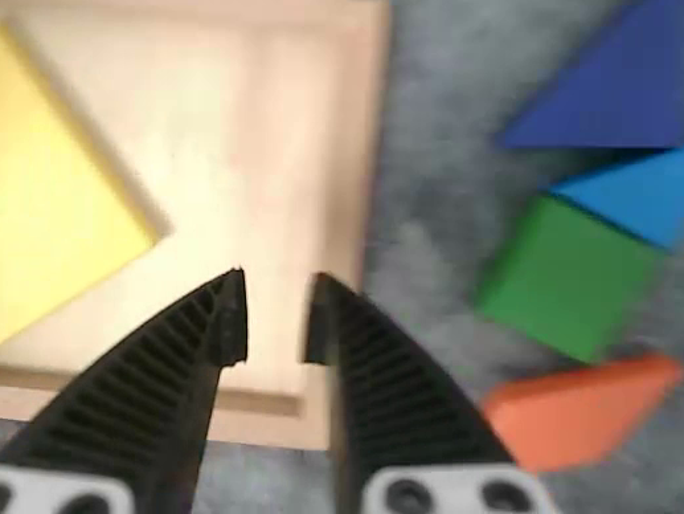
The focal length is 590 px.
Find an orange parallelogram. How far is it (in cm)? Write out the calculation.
Location: (574, 410)
Edges: (579, 369), (598, 460)
Span in the image = √((598 − 579)² + (460 − 369)²) = 93 px
Real span ≈ 2.6 cm
Depth = focal length × real span / span in the image = 590 × 2.6 / 93 = 16.5 cm
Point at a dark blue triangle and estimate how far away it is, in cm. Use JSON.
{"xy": [621, 77], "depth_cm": 15.1}
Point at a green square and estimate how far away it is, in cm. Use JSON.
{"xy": [561, 277], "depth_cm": 15.6}
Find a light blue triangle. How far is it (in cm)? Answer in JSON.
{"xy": [641, 198], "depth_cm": 15.5}
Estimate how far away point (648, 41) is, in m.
0.150
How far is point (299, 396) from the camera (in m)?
0.171
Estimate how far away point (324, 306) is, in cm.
12.1
